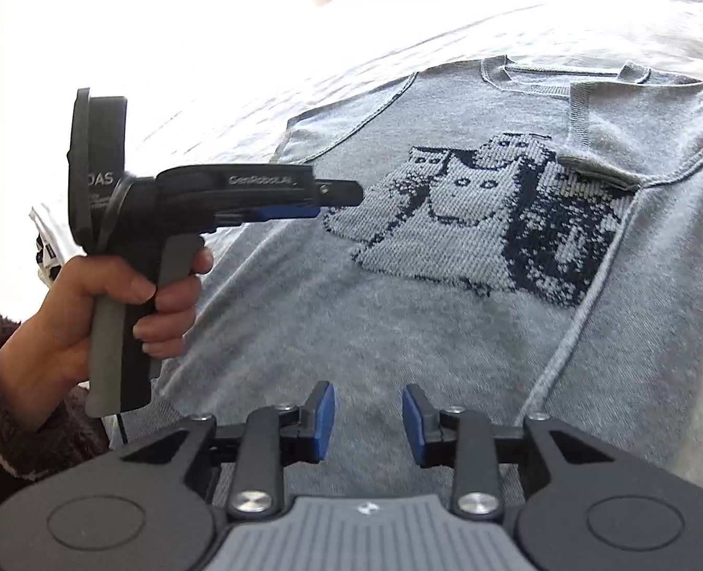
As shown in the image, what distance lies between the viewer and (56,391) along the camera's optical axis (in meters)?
0.20

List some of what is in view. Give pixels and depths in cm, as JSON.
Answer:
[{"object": "sweater", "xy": [466, 286], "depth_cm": 21.1}]

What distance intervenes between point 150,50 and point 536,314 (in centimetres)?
199.8

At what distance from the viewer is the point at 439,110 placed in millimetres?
360

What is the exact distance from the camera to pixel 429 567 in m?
0.04

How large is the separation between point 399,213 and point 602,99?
0.22 meters

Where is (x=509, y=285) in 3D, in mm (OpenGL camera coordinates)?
(85, 0, -197)

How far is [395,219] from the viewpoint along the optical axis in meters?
0.28

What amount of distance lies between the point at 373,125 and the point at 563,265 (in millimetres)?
276

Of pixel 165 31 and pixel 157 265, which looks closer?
pixel 157 265

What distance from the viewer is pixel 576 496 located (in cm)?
4.9

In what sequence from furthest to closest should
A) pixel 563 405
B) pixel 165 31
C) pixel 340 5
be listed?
1. pixel 165 31
2. pixel 340 5
3. pixel 563 405

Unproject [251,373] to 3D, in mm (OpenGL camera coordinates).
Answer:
(-67, -58, -247)

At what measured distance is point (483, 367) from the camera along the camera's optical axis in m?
0.18

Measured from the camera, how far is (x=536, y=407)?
0.498 ft

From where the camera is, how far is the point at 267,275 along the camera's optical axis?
30.5cm

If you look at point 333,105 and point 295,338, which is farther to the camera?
point 333,105

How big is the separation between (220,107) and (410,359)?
2.847 feet
